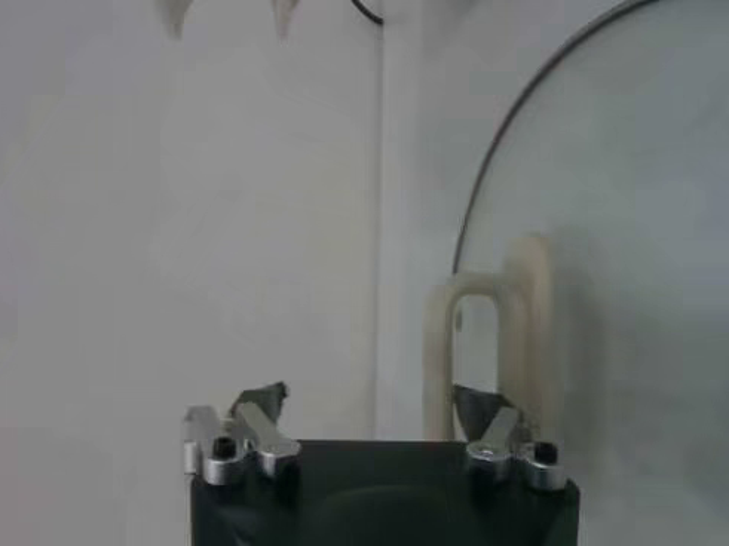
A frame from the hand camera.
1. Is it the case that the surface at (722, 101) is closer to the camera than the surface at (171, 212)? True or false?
true
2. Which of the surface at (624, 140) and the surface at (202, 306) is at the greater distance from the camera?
the surface at (202, 306)
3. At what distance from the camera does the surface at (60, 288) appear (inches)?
20 in
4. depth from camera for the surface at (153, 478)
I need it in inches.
21 in
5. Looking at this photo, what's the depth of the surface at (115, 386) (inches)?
21 in
